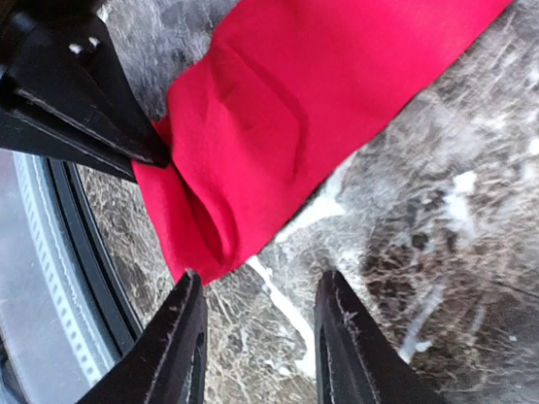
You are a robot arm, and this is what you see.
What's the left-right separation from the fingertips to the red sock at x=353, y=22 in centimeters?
2.9cm right
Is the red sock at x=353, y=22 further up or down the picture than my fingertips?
up
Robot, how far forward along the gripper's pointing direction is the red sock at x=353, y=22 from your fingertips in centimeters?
6.2cm
